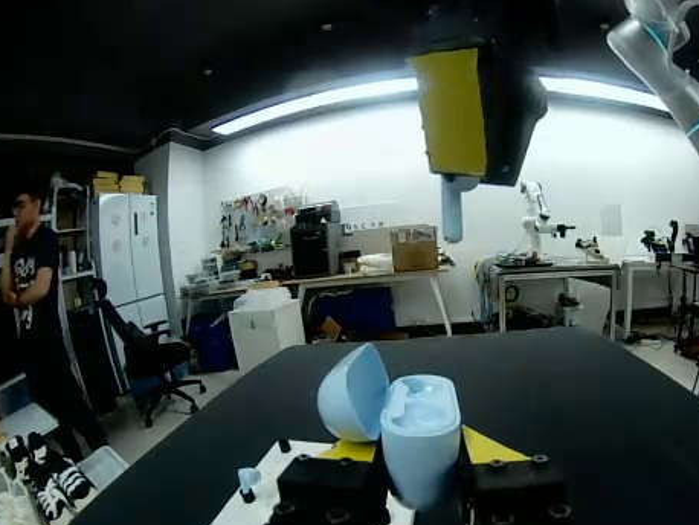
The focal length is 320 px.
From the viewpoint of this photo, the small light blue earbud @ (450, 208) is eleven centimetres away.
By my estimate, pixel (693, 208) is one hundred ninety-six centimetres from the camera.
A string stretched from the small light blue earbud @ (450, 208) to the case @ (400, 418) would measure seven centimetres.
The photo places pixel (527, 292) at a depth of two hundred sixty-four centimetres.
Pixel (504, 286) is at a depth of two hundred six centimetres.
